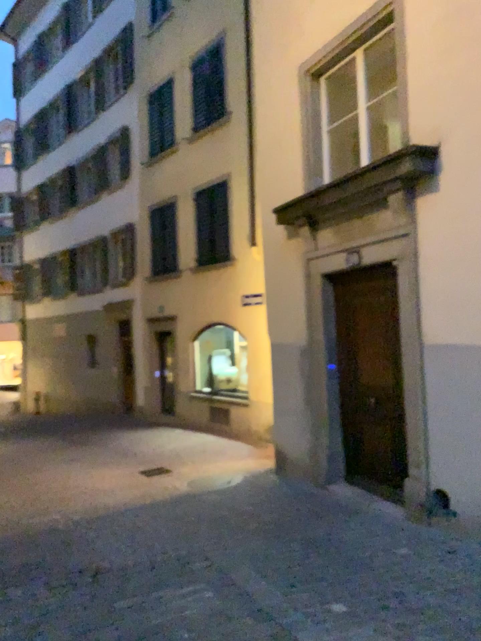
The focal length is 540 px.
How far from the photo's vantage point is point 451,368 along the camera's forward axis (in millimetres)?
4238

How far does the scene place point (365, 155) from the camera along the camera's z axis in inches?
196

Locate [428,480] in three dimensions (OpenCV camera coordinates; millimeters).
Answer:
(1582, 1401, 4500)

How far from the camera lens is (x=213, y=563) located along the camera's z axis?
388 cm

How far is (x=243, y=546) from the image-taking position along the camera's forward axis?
4195 millimetres

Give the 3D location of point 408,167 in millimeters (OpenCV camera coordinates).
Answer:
(1371, -1184, 4363)

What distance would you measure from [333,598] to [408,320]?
94.1 inches

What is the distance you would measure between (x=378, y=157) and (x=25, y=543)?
4.59 meters

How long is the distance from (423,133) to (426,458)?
2.73 meters

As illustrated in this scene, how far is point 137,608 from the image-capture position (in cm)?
326

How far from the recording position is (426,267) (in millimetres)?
4453

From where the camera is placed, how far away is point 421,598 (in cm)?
315

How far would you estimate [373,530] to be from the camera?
432cm

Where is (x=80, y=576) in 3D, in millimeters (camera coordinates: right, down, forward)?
(-1130, 1862, 3812)

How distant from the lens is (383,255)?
4.96 meters

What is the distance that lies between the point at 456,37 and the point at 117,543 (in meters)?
4.83
